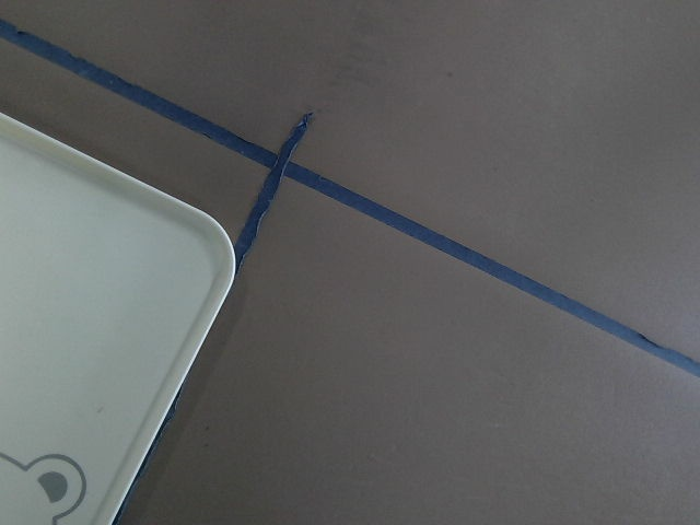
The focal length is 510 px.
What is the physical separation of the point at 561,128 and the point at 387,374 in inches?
8.55

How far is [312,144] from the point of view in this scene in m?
0.327

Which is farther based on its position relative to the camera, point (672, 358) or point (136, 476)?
point (672, 358)

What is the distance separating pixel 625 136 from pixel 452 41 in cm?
15.0

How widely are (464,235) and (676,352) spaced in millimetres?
192

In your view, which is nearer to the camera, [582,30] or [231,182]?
[231,182]

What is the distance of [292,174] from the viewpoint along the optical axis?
32.3 cm

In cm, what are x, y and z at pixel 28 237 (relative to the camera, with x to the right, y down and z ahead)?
(-18.1, -1.6, 28.5)

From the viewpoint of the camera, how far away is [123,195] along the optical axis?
11.67 inches

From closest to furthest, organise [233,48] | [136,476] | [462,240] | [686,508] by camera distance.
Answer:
[136,476], [233,48], [462,240], [686,508]

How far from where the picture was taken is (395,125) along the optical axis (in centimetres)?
34.0

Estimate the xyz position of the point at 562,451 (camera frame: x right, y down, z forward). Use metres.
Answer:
(0.149, 0.130, 0.356)

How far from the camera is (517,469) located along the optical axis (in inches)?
13.70

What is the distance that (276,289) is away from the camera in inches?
12.50

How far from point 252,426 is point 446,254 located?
16.7 centimetres

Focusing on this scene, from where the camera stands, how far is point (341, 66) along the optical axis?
334 millimetres

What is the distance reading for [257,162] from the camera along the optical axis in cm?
31.9

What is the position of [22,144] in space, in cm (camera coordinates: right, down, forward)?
(-18.5, -6.8, 28.6)

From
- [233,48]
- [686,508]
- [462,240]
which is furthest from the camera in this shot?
[686,508]

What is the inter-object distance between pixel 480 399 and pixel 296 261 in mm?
155

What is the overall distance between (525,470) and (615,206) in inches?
7.94

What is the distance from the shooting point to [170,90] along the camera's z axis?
12.17 inches

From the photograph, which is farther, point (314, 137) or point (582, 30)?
point (582, 30)
